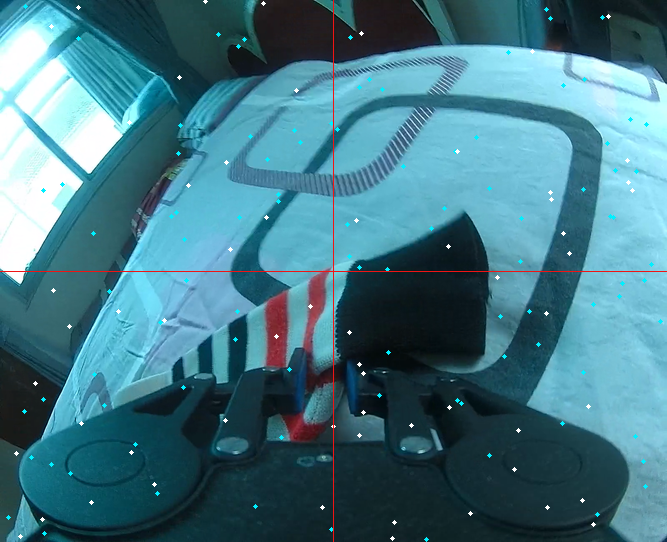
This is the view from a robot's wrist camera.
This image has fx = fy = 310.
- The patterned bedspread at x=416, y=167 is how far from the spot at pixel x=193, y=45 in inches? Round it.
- 79 in.
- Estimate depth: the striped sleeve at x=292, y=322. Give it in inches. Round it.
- 7 in.
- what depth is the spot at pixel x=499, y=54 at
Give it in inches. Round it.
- 9 in.
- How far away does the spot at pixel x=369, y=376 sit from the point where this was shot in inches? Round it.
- 4 in.
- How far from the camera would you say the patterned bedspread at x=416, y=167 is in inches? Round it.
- 8 in.
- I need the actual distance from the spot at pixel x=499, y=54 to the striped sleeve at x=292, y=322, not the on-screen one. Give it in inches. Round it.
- 14 in.
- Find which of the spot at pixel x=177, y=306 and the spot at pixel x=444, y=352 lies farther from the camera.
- The spot at pixel x=177, y=306.
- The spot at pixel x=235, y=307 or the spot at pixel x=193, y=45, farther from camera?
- The spot at pixel x=193, y=45.
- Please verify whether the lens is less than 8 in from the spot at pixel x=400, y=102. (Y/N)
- N.
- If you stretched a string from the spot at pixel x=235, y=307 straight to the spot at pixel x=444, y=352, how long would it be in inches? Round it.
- 6 in.
